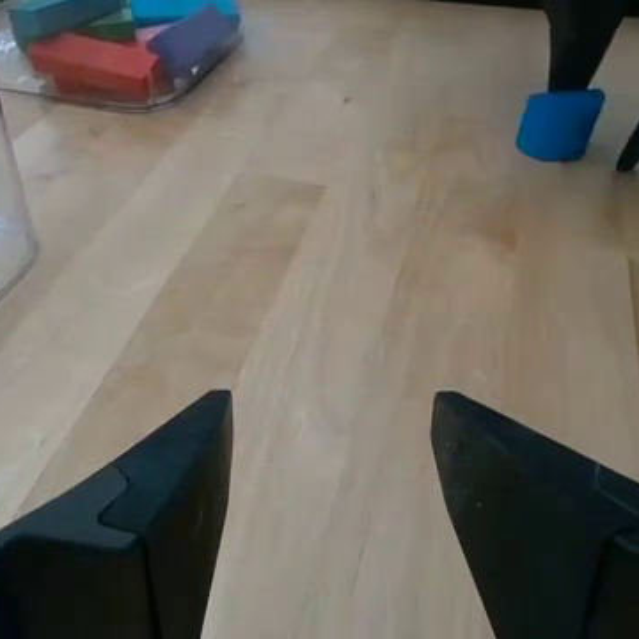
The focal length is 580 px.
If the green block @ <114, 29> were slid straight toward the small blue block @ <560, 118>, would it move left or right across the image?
Right
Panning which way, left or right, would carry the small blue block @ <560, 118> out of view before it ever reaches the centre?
Left
